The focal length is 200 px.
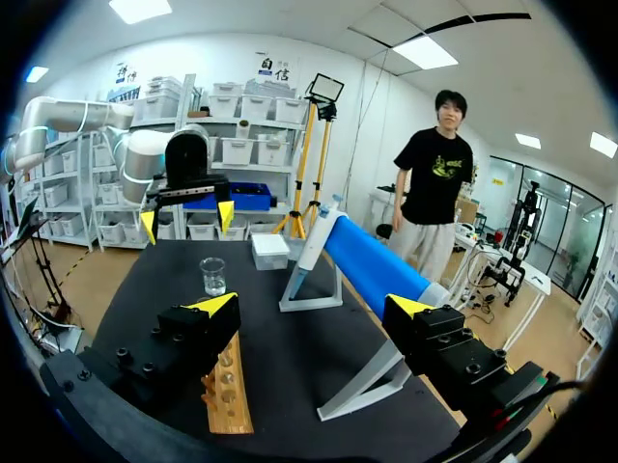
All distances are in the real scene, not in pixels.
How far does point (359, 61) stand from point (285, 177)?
77.10 inches

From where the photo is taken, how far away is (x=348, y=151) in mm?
2539

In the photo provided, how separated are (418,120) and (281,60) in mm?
2282

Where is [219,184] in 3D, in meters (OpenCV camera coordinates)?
(-0.138, -0.060, 0.274)

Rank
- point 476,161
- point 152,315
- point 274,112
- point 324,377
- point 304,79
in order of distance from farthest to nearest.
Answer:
point 476,161
point 304,79
point 274,112
point 152,315
point 324,377

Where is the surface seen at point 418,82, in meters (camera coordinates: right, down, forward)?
(1.622, -2.209, 2.248)

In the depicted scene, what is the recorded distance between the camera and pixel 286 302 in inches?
18.30

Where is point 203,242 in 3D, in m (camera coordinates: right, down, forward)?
(-0.427, 0.066, 0.708)

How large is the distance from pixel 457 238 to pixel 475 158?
3699 millimetres

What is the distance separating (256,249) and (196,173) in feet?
1.215

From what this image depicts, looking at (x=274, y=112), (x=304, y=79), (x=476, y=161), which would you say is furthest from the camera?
(x=476, y=161)

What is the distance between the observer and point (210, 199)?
165.2 cm

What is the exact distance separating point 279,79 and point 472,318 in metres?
3.357

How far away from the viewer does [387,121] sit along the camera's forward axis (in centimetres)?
253.9

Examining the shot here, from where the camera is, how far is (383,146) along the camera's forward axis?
2.670 metres

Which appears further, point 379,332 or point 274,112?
point 274,112

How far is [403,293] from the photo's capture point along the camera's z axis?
18.8cm

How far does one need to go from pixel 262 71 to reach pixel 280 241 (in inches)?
86.96

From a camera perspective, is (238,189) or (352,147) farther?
(352,147)

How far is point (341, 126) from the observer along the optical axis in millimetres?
2377

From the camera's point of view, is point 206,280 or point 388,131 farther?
point 388,131

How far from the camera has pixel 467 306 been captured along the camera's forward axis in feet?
5.312

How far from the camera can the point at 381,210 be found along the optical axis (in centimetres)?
305.1
